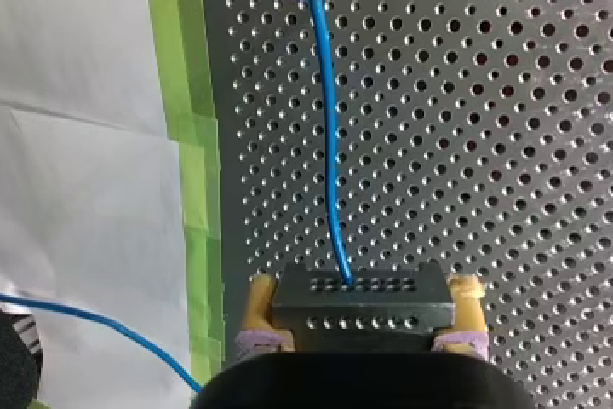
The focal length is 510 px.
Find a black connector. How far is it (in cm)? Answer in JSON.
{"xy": [361, 309], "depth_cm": 10.7}
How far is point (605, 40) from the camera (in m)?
0.311
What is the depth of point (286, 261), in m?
0.454
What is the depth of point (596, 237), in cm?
35.4
